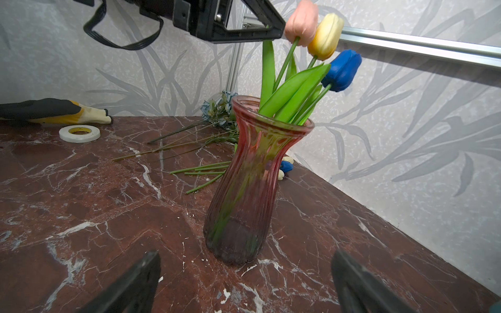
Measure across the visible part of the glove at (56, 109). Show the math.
Physical size ~ 5.7 cm
Edge pixels: (56, 124), (57, 99)
Apparent size = sqrt((57 - 56)**2 + (124 - 99)**2) = 25 px
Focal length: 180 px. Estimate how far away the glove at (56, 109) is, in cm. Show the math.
Depth = focal length * physical size / apparent size = 180 * 5.7 / 25 = 41.0 cm
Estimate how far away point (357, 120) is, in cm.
53.8
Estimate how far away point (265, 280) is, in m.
0.264
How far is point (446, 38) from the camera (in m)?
0.396
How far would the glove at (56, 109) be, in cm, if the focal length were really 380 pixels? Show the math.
Depth = focal length * physical size / apparent size = 380 * 5.7 / 25 = 86.6 cm
